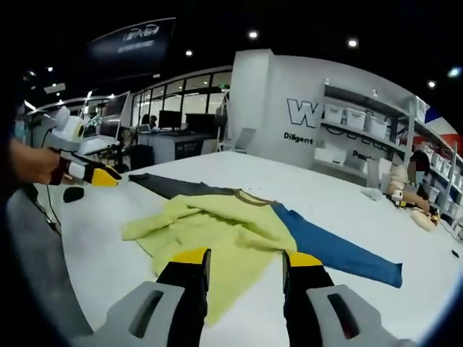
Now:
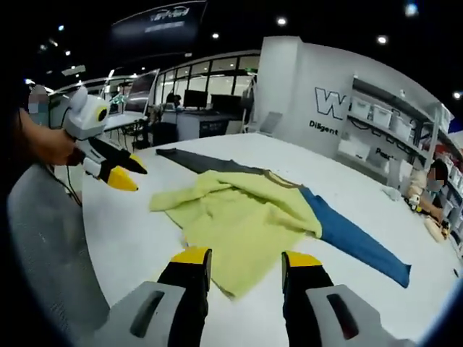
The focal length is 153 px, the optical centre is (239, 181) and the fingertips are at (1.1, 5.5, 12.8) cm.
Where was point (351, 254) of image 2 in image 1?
[332, 266]
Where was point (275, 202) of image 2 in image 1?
[245, 224]
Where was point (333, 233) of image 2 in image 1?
[310, 247]
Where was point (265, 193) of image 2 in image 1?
[235, 215]
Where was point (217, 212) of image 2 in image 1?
[186, 239]
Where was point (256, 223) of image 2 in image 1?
[224, 248]
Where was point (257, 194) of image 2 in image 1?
[226, 216]
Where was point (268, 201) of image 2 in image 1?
[237, 223]
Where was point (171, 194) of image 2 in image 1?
[141, 222]
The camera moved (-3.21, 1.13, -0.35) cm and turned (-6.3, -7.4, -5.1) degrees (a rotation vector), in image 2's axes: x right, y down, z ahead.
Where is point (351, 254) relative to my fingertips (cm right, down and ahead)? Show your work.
Match in image 1: (332, 266)
Lens distortion: too large to triangulate
Depth by eye ≈ 22.6 cm
Right of the camera ≈ 23.2 cm
Down from the camera ≈ 15.3 cm
From the fingertips = (right, down, depth) - fingertips = (23.2, 15.3, 22.6) - (1.1, 5.5, 12.8) = (22.1, 9.8, 9.8) cm
Would the fingertips close on that exact spot? no
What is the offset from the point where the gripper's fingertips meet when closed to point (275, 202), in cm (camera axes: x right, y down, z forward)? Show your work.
Match in image 1: (245, 224)
Lens distortion: too large to triangulate
Depth by eye ≈ 33.5 cm
Right of the camera ≈ 8.1 cm
Down from the camera ≈ 4.9 cm
From the fingertips = (right, down, depth) - fingertips = (8.1, 4.9, 33.5) - (1.1, 5.5, 12.8) = (7.0, -0.6, 20.7) cm
Would the fingertips close on that exact spot? no
